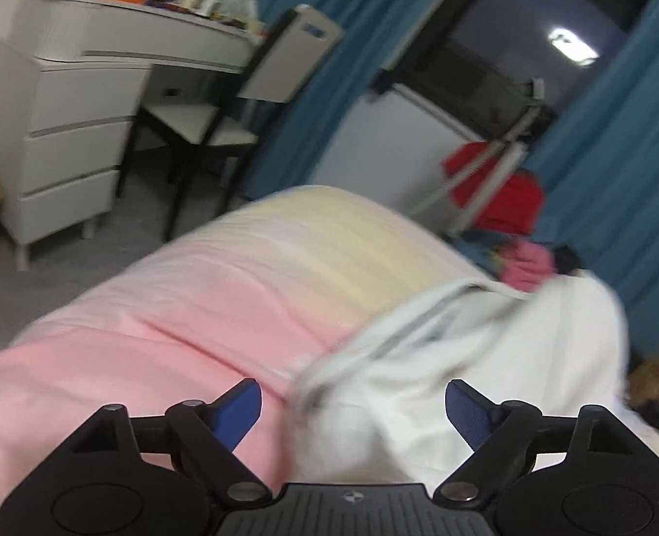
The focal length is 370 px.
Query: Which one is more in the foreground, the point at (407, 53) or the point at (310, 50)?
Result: The point at (310, 50)
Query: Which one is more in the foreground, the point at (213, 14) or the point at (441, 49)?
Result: The point at (213, 14)
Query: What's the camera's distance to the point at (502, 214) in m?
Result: 1.32 meters
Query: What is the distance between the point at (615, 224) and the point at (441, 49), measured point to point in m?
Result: 1.25 meters
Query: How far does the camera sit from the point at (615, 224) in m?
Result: 1.43 meters
